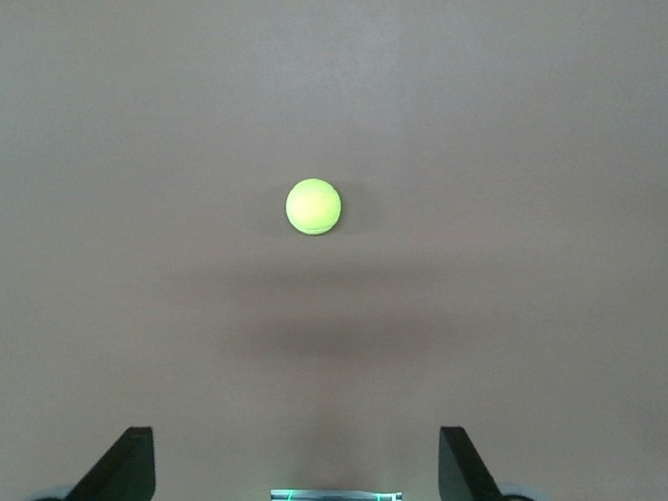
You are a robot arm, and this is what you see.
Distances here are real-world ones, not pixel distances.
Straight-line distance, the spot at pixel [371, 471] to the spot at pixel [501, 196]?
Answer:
About 0.423 m apart.
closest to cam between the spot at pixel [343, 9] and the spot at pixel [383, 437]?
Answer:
The spot at pixel [343, 9], by the look of it.
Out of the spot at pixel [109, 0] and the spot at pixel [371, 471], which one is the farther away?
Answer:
The spot at pixel [371, 471] is deeper.
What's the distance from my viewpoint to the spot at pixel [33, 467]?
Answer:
The depth is 0.711 m.
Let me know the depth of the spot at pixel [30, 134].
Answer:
That's 0.599 m.
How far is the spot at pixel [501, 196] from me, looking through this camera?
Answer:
I'd say 0.596 m.
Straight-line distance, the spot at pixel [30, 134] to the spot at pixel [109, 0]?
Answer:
Just about 0.192 m.
